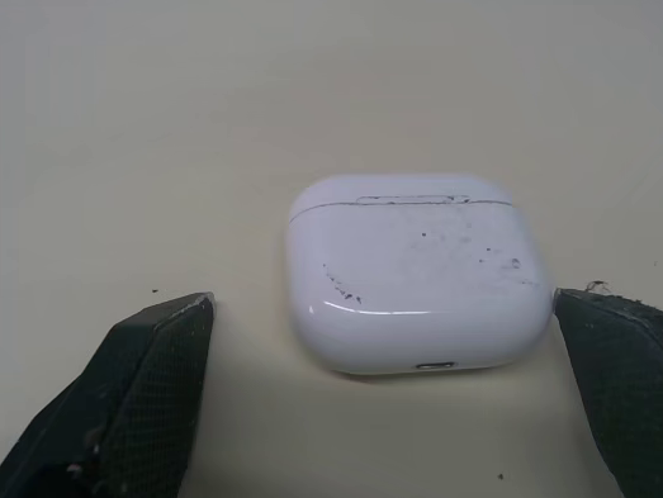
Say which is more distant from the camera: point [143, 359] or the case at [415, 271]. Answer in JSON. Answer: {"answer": "case at [415, 271]"}
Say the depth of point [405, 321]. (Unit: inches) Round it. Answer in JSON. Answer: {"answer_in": 3}
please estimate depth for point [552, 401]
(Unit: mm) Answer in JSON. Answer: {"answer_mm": 95}
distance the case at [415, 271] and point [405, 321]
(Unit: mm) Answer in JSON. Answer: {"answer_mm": 10}
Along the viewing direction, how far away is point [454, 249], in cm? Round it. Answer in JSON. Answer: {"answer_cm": 10}
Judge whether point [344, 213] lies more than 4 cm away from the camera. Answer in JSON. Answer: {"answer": true}
